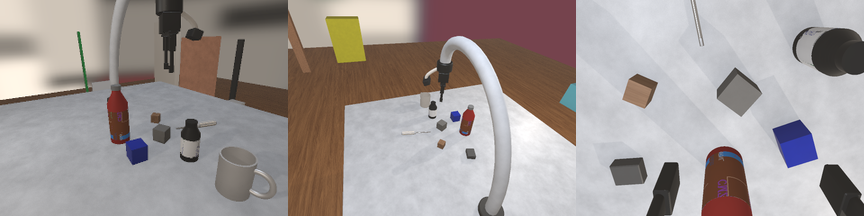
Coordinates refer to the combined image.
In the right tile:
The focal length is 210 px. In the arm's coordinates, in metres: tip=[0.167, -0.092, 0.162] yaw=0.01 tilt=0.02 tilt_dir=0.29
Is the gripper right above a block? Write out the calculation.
Block: at (738, 92)
Going straight down, the gripper lands at: (728, 72)
Error right in the picture ≈ 0.010 m
Error up in the picture ≈ -0.015 m
Picture right, in the arm's axes = (cos(yaw), sin(yaw)) = (cos(0.01), sin(0.01)) = (1.000, 0.010)
Picture up, in the arm's axes = (-sin(yaw), cos(yaw)) = (-0.010, 1.000)
Move = error right × picture right + error up × picture up = 0.010 × (1.000, 0.010) + (-0.015) × (-0.010, 1.000) = (0.010, -0.015) m
Target = tip + move = (0.167, -0.092) + (0.010, -0.015) = (0.177, -0.107) m
Length of the move = √(0.010² + (-0.015)²) = 0.018 m
Lined up (within 0.02 m)? 0.018 < 0.02, so yes
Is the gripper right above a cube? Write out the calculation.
Cube: at (640, 91)
Going straight down, the gripper lands at: (728, 72)
Error right in the picture ≈ -0.118 m
Error up in the picture ≈ -0.018 m
Picture right, in the arm's axes = (cos(yaw), sin(yaw)) = (cos(0.01), sin(0.01)) = (1.000, 0.010)
Picture up, in the arm's axes = (-sin(yaw), cos(yaw)) = (-0.010, 1.000)
Move = error right × picture right + error up × picture up = -0.118 × (1.000, 0.010) + (-0.018) × (-0.010, 1.000) = (-0.118, -0.019) m
Target = tip + move = (0.167, -0.092) + (-0.118, -0.019) = (0.049, -0.111) m
Length of the move = √((-0.118)² + (-0.019)²) = 0.120 m
Lined up (within 0.02 m)? 0.120 ≥ 0.02, so no
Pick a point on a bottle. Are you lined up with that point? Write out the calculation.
Bottle: at (830, 50)
Going straight down, the gripper lands at: (728, 72)
Error right in the picture ≈ 0.094 m
Error up in the picture ≈ 0.042 m
Picture right, in the arm's axes = (cos(yaw), sin(yaw)) = (cos(0.01), sin(0.01)) = (1.000, 0.010)
Picture up, in the arm's axes = (-sin(yaw), cos(yaw)) = (-0.010, 1.000)
Move = error right × picture right + error up × picture up = 0.094 × (1.000, 0.010) + 0.042 × (-0.010, 1.000) = (0.094, 0.043) m
Target = tip + move = (0.167, -0.092) + (0.094, 0.043) = (0.261, -0.049) m
Length of the move = √(0.094² + 0.043²) = 0.103 m
Lined up (within 0.02 m)? 0.103 ≥ 0.02, so no
